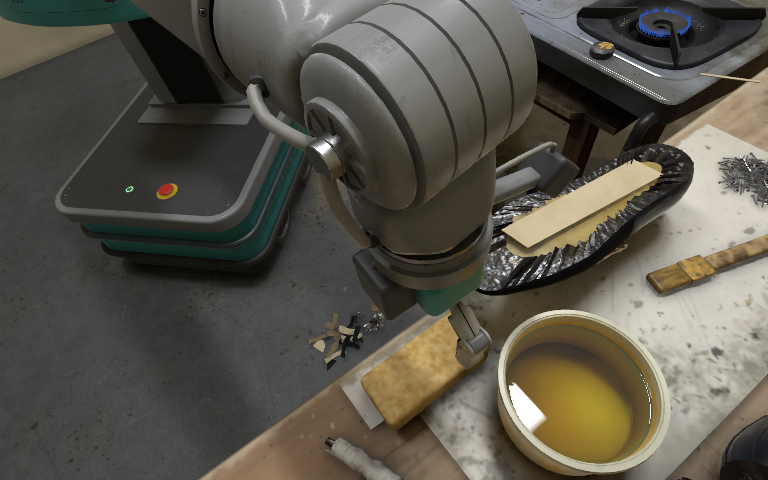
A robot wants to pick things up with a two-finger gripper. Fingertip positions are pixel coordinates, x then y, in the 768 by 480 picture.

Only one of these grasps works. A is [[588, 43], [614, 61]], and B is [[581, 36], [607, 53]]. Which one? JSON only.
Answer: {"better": "A", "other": "finger_hits_object"}

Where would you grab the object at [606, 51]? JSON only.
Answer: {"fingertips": [[578, 47], [624, 58]]}

